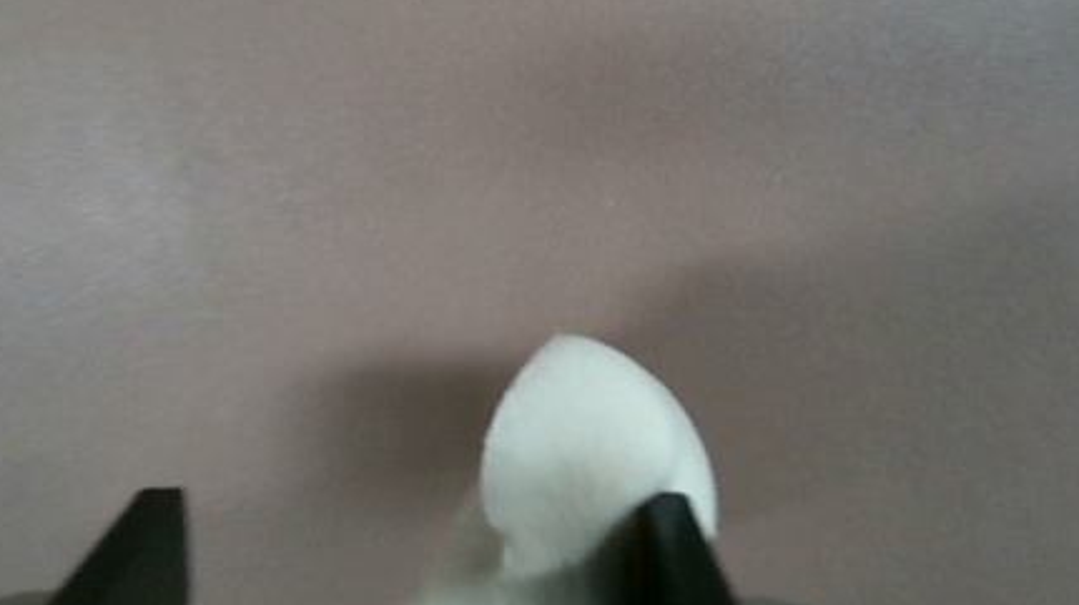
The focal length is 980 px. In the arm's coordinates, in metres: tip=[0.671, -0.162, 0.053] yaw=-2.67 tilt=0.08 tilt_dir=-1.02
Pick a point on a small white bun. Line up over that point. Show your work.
Small white bun: at (570, 538)
Where the gripper would land: (429, 467)
Error right in the image ≈ 0.026 m
Error up in the image ≈ 0.008 m (measured parallel to the ground, though from here the point appears below the landing spot)
Image right, in the arm's axes = (cos(yaw), sin(yaw)) = (cos(-2.67), sin(-2.67)) = (-0.891, -0.454)
Image up, in the arm's axes = (-sin(yaw), cos(yaw)) = (0.454, -0.891)
Move = error right * image right + error up * image up = 0.026 * (-0.891, -0.454) + 0.008 * (0.454, -0.891) = (-0.020, -0.019) m
Goal = tip + move = (0.671, -0.162) + (-0.020, -0.019) = (0.651, -0.181) m
Length of the move = sqrt((-0.020)^2 + (-0.019)^2) = 0.028 m
Lined up before the move (within 0.02 m)? 0.028 >= 0.02, so no
